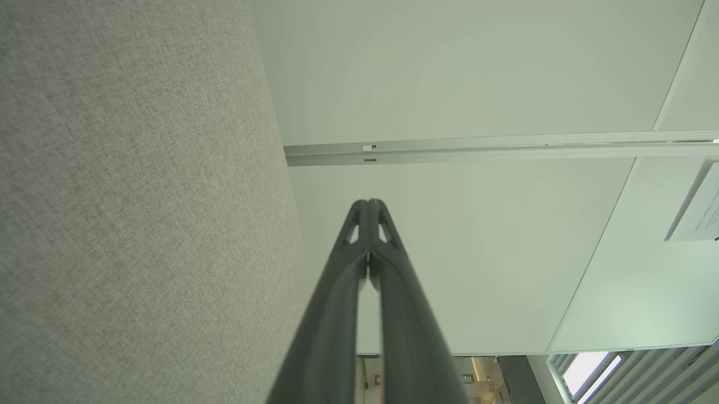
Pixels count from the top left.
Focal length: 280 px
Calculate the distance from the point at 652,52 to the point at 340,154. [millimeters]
That's roughly 726 millimeters.
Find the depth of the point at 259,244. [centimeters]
29.8 centimeters, roughly.
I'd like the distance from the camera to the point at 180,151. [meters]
It's 0.184 meters away.
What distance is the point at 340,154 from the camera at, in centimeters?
Close to 71.8 centimeters.
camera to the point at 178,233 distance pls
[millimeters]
The point at 178,233 sits about 180 millimeters away.
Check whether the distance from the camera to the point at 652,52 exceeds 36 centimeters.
yes
